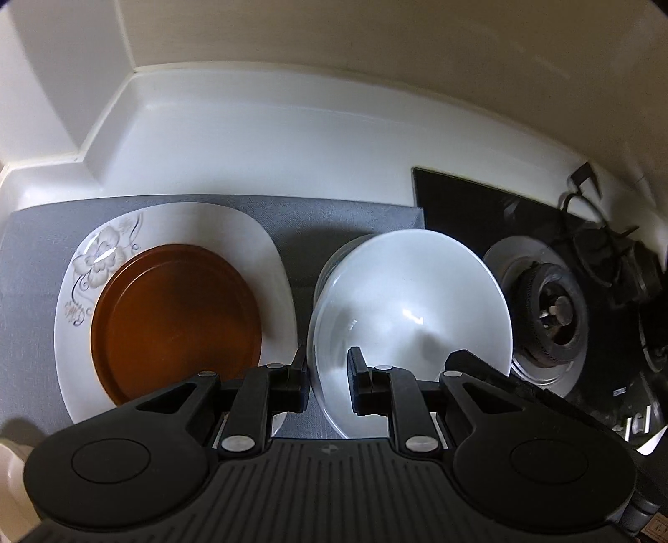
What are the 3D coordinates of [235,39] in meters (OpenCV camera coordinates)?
(-0.109, -0.271, 0.262)

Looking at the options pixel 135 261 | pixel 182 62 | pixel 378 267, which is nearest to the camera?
pixel 378 267

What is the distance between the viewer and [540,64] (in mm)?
248

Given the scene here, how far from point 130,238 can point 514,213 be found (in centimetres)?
44.2

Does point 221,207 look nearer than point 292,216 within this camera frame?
Yes

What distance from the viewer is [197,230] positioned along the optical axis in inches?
9.60

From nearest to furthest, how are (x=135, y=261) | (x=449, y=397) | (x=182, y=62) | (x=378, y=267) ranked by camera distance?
(x=449, y=397), (x=378, y=267), (x=135, y=261), (x=182, y=62)

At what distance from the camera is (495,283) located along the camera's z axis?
152 millimetres

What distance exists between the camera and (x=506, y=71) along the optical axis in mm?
275

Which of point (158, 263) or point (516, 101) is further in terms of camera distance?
point (516, 101)

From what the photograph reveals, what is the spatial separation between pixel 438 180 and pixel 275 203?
0.645 feet

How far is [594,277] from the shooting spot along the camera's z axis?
351 mm

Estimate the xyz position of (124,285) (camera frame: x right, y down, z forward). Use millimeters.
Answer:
(-181, 5, 230)

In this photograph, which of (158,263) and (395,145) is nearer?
(158,263)

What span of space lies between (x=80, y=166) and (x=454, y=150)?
1.508 feet

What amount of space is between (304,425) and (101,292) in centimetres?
21.1

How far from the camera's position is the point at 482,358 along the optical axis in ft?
0.525

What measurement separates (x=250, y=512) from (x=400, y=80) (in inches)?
16.20

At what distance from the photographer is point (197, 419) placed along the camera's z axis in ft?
0.229

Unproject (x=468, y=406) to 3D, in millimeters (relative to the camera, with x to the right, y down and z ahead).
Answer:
(36, 34, 73)

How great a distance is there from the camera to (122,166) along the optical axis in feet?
0.942

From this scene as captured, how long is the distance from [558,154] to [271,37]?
17.94 inches

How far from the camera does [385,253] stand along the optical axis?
0.157 m
